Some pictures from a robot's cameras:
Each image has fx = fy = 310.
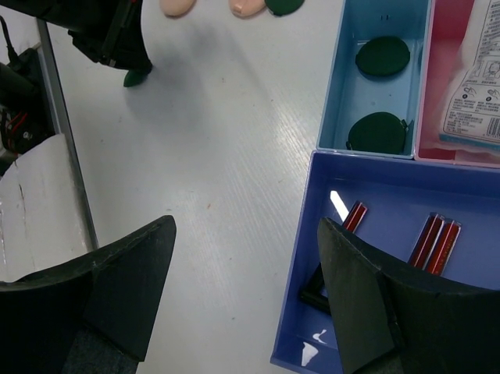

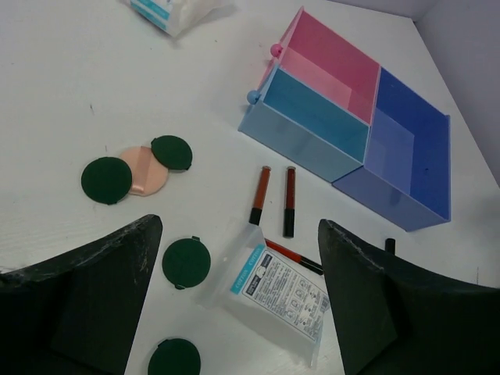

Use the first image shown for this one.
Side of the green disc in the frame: right.
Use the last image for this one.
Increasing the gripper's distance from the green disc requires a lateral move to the right.
